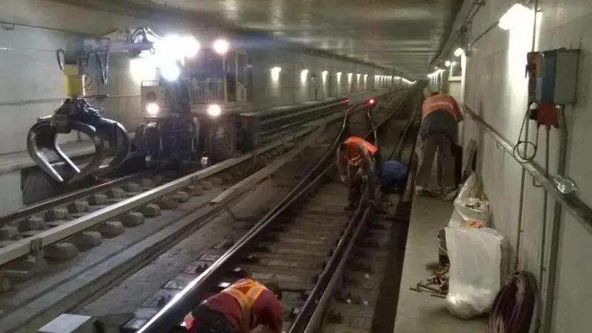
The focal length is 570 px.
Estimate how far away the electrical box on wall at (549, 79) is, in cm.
326.0
